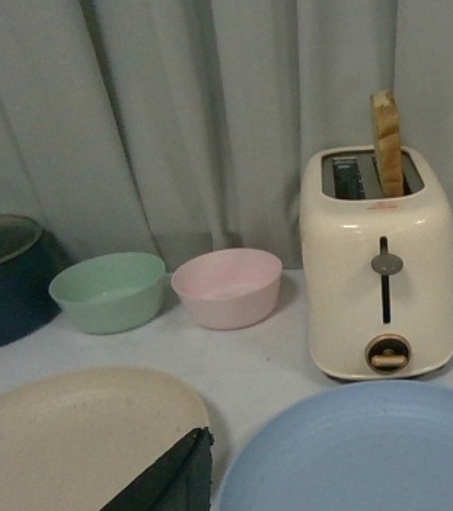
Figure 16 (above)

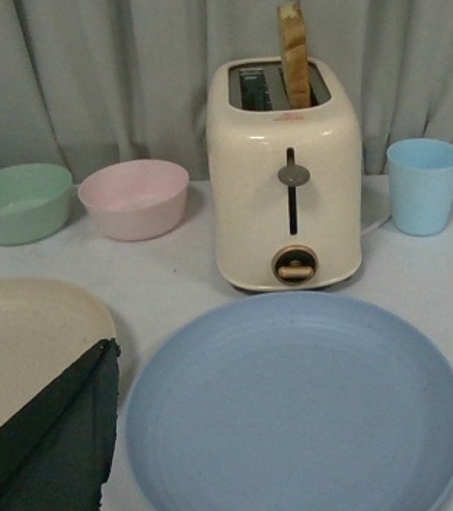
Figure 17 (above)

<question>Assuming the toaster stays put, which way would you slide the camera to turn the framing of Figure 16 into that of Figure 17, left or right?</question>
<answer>right</answer>
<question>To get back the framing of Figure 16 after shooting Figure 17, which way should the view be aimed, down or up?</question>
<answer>up</answer>
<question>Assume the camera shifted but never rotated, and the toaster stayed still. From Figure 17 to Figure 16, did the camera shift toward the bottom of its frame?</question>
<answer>no</answer>
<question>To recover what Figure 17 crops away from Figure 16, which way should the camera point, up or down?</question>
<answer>up</answer>
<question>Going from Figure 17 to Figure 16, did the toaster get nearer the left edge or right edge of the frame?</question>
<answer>right edge</answer>
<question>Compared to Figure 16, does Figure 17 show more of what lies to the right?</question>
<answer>yes</answer>
